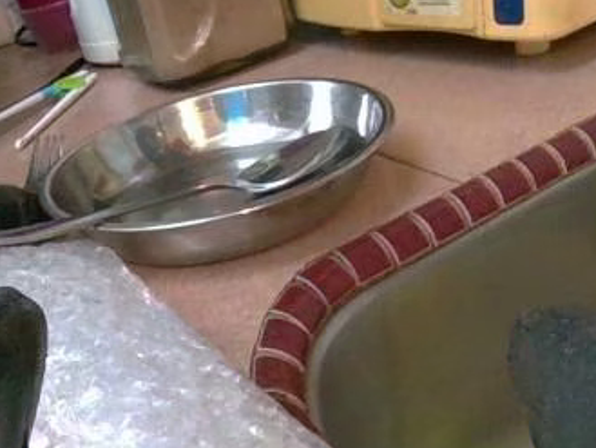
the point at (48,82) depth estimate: 62.5cm
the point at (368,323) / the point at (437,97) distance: 17.0cm
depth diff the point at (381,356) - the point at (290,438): 14.1cm
